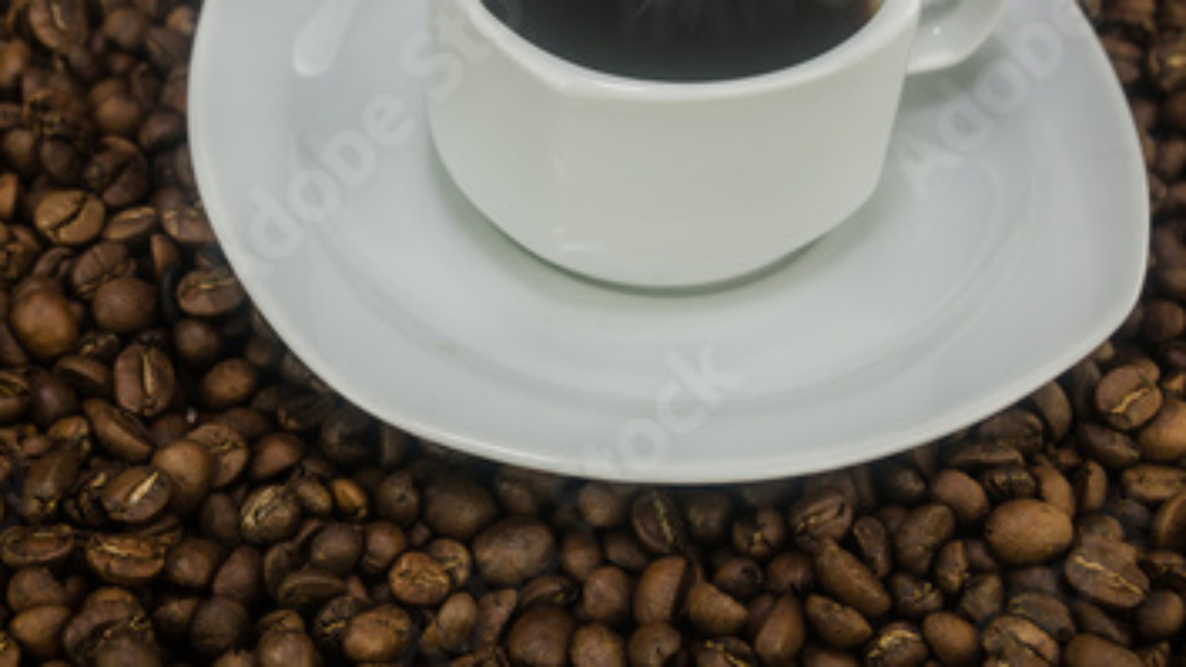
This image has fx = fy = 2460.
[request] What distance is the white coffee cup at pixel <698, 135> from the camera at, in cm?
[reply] That's 34.6 cm.
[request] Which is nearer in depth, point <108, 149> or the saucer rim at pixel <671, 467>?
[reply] The saucer rim at pixel <671, 467> is closest.
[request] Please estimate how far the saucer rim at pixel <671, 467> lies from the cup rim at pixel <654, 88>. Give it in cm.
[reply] Approximately 5.5 cm.
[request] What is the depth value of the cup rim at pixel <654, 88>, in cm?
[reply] Depth: 34.2 cm.
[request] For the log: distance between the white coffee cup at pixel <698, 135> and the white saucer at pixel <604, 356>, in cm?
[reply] Close to 4.4 cm.
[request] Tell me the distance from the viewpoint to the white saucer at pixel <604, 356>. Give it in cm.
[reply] About 37.2 cm from the camera.
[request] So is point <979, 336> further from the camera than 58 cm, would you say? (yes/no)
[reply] No
